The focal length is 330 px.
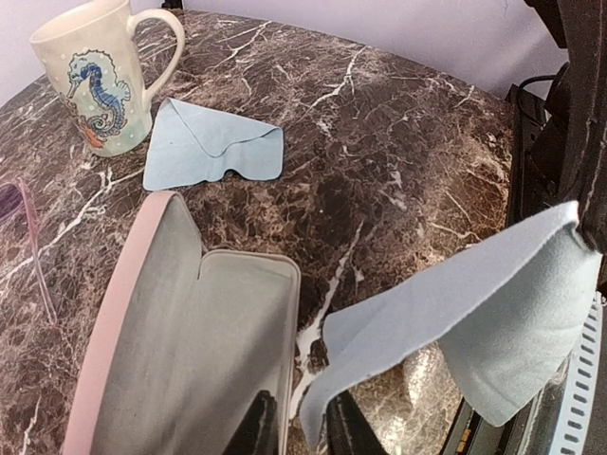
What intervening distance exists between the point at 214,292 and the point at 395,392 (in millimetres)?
132

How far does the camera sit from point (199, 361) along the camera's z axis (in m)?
0.18

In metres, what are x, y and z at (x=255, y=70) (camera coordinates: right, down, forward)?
(-0.050, -0.198, 0.374)

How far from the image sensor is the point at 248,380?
181 mm

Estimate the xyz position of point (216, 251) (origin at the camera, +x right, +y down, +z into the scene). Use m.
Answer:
(-0.053, 0.015, 0.215)

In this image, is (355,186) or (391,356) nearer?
(391,356)

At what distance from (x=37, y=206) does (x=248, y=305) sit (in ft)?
0.78

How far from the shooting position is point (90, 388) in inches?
3.94

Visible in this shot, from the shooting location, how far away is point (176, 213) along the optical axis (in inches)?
6.57

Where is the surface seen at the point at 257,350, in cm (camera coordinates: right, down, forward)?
(-2.3, 7.5, 19.0)

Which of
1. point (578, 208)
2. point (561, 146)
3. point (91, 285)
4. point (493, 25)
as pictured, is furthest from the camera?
point (493, 25)

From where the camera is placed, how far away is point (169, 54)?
0.41 meters

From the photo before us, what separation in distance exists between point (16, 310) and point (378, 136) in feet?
1.20

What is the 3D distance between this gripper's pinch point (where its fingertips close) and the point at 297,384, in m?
0.10

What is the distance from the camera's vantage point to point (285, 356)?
18.9 cm

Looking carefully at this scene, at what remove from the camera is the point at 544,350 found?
0.235ft

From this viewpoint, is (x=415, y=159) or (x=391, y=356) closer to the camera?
(x=391, y=356)

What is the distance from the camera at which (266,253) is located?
0.23 m

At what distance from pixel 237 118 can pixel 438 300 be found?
0.936 ft

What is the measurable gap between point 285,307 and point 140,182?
17.1 cm

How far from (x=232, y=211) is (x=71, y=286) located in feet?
0.47

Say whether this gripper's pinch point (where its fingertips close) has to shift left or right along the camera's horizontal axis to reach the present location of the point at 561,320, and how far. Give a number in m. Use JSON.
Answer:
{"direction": "right", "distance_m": 0.069}

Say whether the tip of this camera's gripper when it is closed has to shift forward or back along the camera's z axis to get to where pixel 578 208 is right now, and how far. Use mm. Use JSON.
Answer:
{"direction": "back", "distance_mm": 43}

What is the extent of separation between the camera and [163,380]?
0.17 m

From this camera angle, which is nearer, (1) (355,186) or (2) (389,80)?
(1) (355,186)

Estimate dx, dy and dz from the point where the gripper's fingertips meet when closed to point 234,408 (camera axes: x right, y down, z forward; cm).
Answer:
(-3.8, 5.2, 7.9)

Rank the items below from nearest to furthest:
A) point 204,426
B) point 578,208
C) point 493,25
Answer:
point 578,208 < point 204,426 < point 493,25
